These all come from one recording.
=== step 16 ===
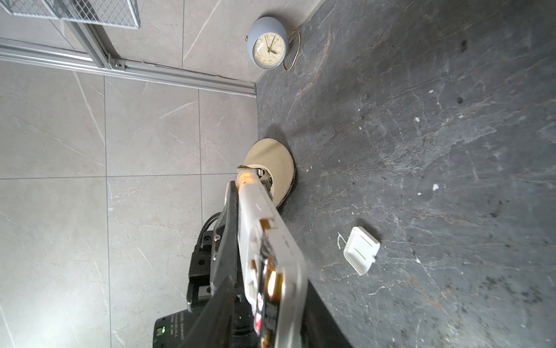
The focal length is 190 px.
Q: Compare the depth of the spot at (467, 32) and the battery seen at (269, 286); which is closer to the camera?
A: The battery seen at (269, 286)
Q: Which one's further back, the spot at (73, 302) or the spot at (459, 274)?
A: The spot at (73, 302)
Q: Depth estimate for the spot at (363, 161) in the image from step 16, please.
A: 27.3 cm
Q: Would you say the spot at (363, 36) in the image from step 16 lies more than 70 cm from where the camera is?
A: No
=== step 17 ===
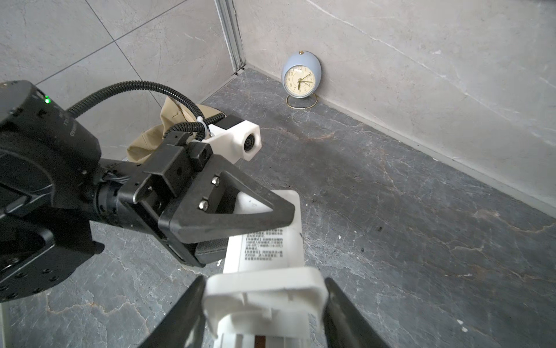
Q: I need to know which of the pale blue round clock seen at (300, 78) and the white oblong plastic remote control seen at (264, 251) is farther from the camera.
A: The pale blue round clock
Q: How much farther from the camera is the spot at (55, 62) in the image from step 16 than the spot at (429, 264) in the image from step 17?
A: 21.0 cm
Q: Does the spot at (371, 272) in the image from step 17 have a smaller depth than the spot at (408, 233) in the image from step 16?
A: No
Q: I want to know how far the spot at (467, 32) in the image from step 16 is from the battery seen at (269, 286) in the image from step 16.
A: 25.8 cm
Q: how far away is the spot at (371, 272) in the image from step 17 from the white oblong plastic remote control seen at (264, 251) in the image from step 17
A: 23.6 cm
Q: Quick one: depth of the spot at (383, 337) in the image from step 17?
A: 24.9 cm
